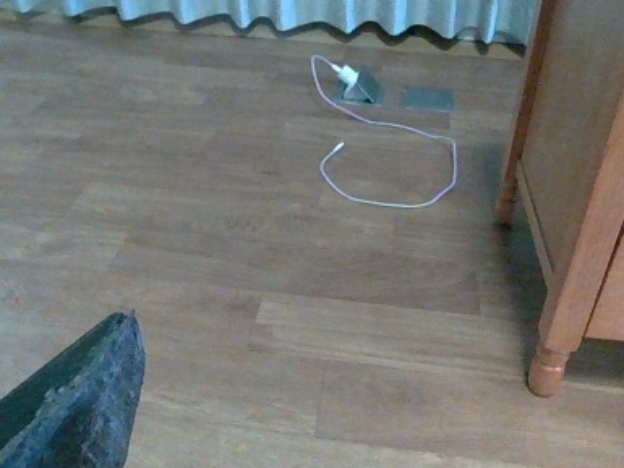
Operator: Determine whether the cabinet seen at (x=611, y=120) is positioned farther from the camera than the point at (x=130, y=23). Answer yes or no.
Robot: no
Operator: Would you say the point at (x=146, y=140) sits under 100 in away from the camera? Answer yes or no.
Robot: yes
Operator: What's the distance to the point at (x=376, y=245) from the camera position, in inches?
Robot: about 39.9 in
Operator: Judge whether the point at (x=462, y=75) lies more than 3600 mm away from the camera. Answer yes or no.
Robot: no
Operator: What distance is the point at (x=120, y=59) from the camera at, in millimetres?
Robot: about 1596 mm
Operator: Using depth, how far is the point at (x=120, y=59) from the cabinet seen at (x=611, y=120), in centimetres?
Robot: about 132.3 cm
